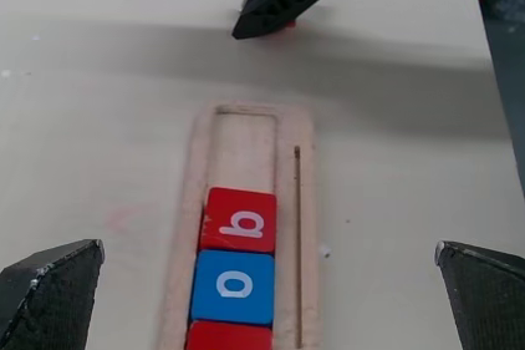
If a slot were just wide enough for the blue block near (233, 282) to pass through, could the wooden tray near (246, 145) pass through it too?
no

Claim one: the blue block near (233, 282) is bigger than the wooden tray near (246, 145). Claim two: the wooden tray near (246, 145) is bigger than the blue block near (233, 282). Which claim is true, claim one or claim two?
claim two

